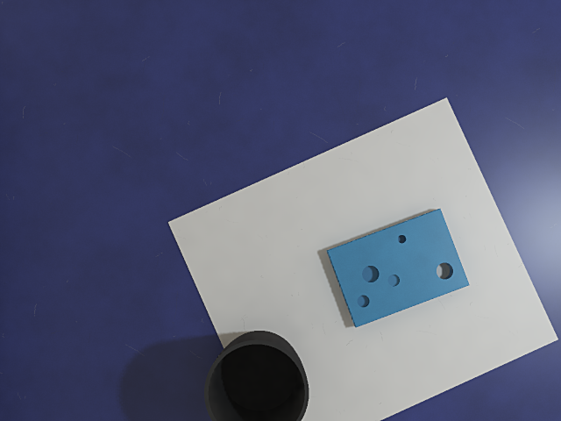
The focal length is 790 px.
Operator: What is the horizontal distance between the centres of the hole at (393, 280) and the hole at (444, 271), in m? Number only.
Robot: 0.046
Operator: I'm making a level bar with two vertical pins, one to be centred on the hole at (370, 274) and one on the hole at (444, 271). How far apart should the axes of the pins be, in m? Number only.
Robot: 0.065
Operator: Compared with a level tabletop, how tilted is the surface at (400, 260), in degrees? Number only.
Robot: 0
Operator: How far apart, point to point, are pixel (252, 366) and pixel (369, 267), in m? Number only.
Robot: 0.136
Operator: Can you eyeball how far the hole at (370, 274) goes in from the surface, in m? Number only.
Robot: 0.008
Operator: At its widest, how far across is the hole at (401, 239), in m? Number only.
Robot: 0.007
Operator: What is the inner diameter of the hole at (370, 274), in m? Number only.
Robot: 0.015
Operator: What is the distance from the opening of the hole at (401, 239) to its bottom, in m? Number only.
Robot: 0.008
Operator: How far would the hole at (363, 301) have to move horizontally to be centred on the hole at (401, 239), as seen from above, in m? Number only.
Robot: 0.064
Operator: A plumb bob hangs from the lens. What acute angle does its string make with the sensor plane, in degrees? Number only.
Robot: 87
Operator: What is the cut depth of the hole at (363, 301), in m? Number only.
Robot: 0.006
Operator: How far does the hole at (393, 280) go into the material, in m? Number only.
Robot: 0.004
